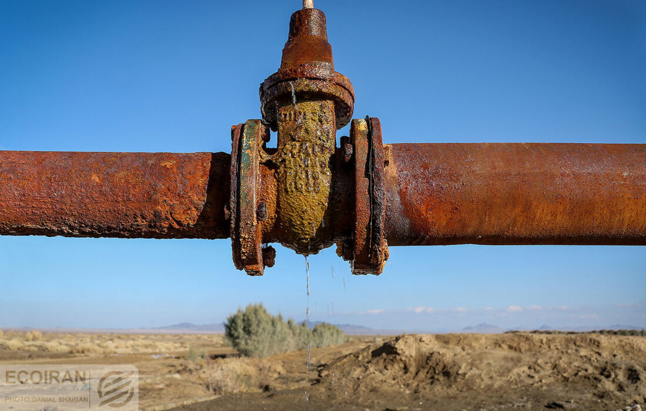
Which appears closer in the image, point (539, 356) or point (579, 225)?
point (579, 225)

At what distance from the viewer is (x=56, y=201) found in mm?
1400

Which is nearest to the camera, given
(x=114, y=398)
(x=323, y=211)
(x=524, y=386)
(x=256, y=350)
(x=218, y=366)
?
(x=323, y=211)

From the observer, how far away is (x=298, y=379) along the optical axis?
11469 millimetres

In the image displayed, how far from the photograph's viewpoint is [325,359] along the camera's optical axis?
14.2 metres

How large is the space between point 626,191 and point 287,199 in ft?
3.81

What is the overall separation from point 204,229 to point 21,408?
917 cm

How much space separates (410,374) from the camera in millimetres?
9250

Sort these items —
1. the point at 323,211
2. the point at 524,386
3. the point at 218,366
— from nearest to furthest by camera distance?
1. the point at 323,211
2. the point at 524,386
3. the point at 218,366

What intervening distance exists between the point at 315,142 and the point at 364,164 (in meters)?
0.25

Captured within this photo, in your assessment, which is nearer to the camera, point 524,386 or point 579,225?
point 579,225

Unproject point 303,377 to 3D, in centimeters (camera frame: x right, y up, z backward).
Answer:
(-57, -495, -1175)

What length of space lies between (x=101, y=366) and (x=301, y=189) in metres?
16.0

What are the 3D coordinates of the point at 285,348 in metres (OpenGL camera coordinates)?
(-1.62, -6.23, -17.75)

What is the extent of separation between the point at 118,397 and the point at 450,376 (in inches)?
291

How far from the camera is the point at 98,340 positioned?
94.3 ft

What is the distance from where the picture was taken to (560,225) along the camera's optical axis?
1.44 m

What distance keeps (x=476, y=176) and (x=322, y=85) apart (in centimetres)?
68

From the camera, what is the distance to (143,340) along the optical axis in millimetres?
32344

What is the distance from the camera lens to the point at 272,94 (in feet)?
5.38

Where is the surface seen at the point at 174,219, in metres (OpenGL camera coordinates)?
(-0.52, -0.05, -1.43)

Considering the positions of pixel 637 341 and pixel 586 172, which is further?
pixel 637 341

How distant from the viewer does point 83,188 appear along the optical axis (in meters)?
1.41
